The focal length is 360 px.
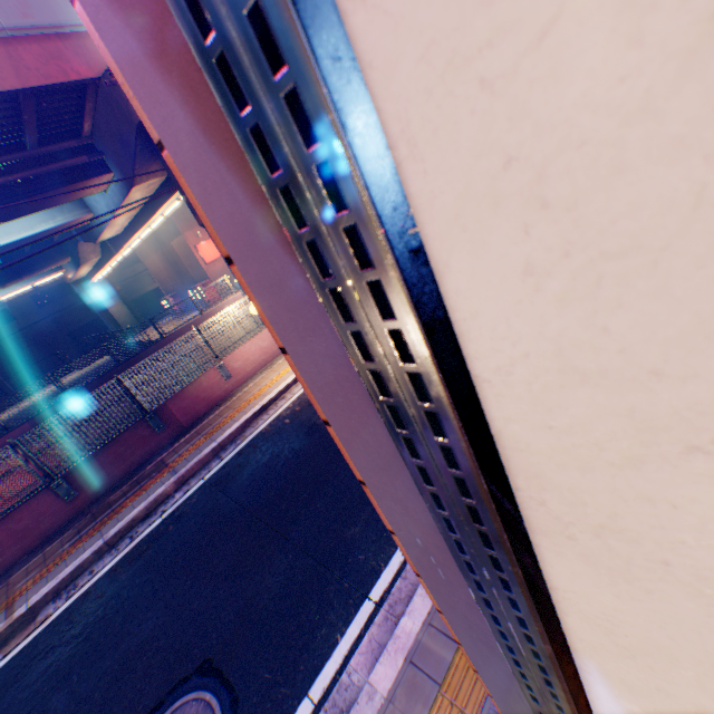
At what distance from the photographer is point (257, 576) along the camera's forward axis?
504 centimetres

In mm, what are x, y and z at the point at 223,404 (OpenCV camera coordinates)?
(-3927, 1397, 10516)

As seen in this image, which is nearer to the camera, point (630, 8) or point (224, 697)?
point (630, 8)

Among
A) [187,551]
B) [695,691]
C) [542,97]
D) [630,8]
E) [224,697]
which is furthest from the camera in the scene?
[187,551]

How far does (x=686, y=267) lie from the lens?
0.26 m

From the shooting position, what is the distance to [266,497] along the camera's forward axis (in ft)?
21.1

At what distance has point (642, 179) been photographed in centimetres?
24

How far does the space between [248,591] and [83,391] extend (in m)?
16.9

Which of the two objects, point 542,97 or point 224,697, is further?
point 224,697

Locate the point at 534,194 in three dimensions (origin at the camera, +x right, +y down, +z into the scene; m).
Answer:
(0.14, -0.13, 0.29)

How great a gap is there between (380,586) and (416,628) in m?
0.78

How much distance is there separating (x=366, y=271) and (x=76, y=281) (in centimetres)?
4132

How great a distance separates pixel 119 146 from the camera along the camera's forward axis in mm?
12148

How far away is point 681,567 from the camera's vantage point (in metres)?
0.42

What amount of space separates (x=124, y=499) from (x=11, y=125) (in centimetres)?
1176

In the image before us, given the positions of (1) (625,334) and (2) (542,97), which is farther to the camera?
(1) (625,334)

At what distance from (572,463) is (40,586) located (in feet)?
32.1

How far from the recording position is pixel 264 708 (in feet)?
11.8

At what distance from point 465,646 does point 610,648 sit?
69 centimetres

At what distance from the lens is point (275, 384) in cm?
1023

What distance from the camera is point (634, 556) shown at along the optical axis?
462mm

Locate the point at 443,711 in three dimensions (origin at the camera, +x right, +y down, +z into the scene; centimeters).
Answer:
(69, 283, 285)

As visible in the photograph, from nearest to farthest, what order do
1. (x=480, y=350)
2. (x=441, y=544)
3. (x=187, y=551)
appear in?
(x=480, y=350), (x=441, y=544), (x=187, y=551)
